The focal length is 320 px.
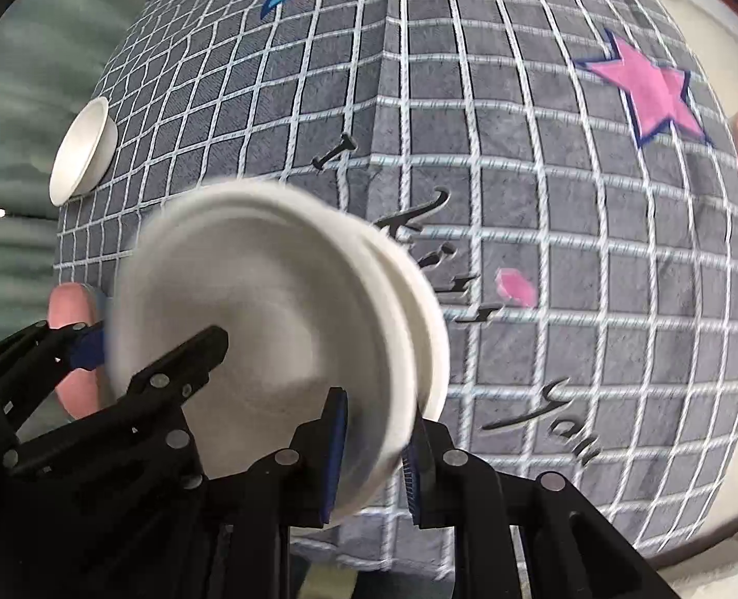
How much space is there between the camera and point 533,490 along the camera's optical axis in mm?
63

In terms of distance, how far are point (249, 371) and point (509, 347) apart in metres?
0.152

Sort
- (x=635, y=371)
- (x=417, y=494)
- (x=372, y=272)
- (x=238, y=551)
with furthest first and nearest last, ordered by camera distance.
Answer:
(x=635, y=371) → (x=372, y=272) → (x=417, y=494) → (x=238, y=551)

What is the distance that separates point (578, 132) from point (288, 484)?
0.240m

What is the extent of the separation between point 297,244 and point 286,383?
0.065m

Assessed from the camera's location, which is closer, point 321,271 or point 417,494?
point 417,494

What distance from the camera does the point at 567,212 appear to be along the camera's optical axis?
6.51 inches

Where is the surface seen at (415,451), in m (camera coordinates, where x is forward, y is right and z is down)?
(0.083, 0.013, 0.044)

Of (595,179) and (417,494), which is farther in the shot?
(595,179)

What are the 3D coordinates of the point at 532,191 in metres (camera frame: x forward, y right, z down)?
(0.172, 0.102, -0.068)

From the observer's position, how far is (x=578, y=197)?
161 mm

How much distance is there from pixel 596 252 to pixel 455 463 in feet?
0.541

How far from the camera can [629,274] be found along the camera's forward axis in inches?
5.96

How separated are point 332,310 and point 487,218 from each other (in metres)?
0.118

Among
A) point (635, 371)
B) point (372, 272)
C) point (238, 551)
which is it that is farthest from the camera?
point (635, 371)

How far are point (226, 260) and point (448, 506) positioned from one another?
13.0cm

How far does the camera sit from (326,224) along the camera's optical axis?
108 mm

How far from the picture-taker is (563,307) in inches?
6.70

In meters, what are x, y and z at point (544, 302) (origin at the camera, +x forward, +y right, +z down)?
(0.175, 0.108, 0.001)

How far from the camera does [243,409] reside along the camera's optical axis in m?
0.141

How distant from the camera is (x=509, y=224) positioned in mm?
180

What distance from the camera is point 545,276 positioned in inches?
6.85
